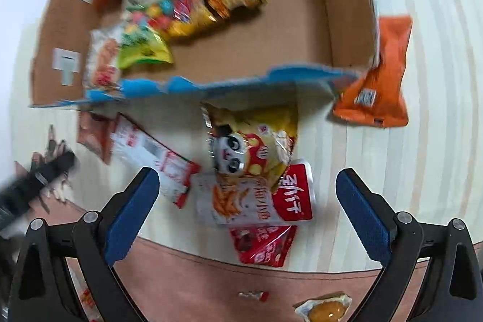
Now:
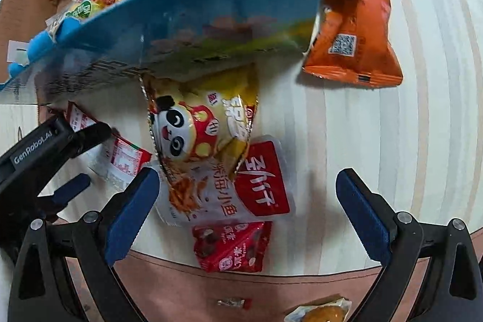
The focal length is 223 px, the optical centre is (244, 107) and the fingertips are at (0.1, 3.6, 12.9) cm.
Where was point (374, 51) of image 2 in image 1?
[388, 102]
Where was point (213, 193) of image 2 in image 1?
[253, 202]
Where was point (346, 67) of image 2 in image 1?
[366, 112]
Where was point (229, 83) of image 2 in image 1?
[277, 119]
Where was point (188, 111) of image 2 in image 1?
[243, 138]
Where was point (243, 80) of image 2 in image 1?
[287, 117]
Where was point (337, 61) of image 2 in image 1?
[360, 107]
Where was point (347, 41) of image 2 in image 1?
[369, 95]
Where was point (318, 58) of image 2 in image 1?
[346, 105]
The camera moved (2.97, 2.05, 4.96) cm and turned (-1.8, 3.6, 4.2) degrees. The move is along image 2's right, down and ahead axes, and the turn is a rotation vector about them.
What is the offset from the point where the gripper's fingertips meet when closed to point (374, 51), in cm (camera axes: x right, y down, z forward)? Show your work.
Same point in image 1: (388, 102)
Lens distortion: too large to triangulate
Estimated depth ≈ 14.2 cm
Right of the camera ≈ 9.7 cm
Down from the camera ≈ -4.1 cm
From the fingertips = (right, down, depth) - fingertips = (9.7, -4.1, 14.2) - (0.1, 3.6, 12.9) = (9.6, -7.7, 1.3) cm
If I closed now, would that point be between the fingertips? no
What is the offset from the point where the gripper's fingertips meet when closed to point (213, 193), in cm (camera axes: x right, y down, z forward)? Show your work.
Same point in image 1: (253, 202)
Lens distortion: too large to triangulate
Estimated depth ≈ 18.0 cm
Right of the camera ≈ -2.7 cm
Down from the camera ≈ 7.4 cm
From the fingertips = (right, down, depth) - fingertips = (-2.7, 7.4, 18.0) - (0.1, 3.6, 12.9) = (-2.8, 3.8, 5.1) cm
If I closed now, would that point be between the fingertips? no
